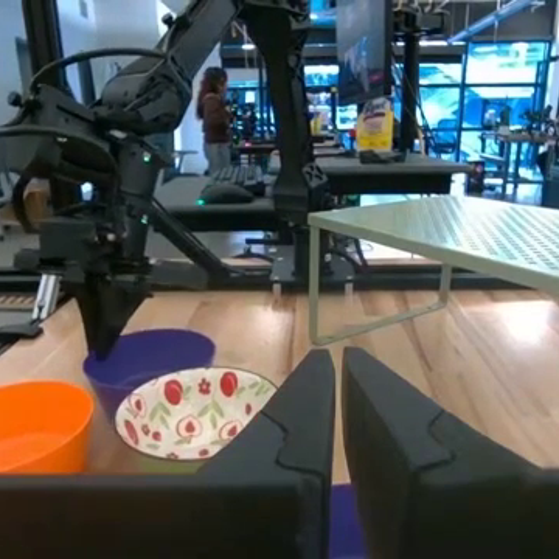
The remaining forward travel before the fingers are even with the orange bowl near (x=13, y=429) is 24 cm.
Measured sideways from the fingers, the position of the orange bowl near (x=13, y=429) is 23 cm left.
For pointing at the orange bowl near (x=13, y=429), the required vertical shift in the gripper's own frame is down.
